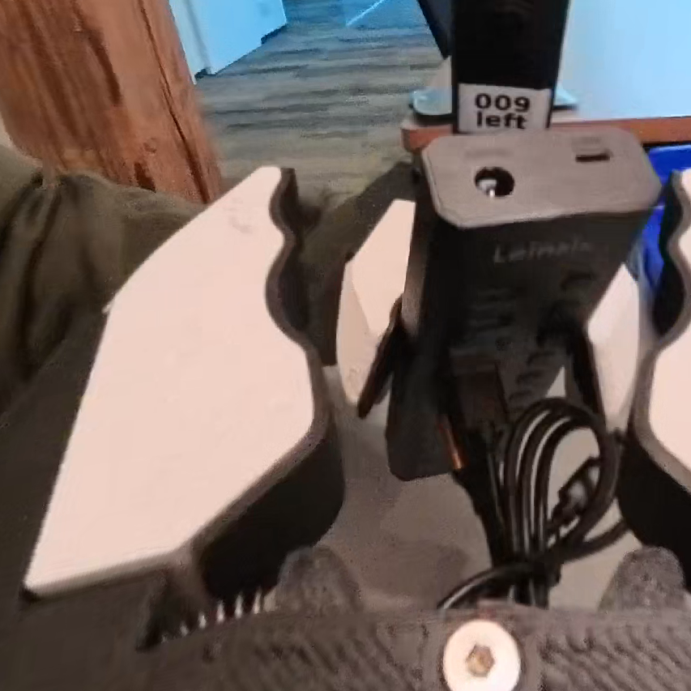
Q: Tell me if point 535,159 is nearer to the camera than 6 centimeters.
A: No
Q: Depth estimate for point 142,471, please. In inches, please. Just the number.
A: 3.1
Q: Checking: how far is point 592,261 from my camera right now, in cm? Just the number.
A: 13.4
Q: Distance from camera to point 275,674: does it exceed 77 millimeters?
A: No
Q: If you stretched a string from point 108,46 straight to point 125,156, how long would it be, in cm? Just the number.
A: 13.6
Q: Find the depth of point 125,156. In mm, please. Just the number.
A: 864
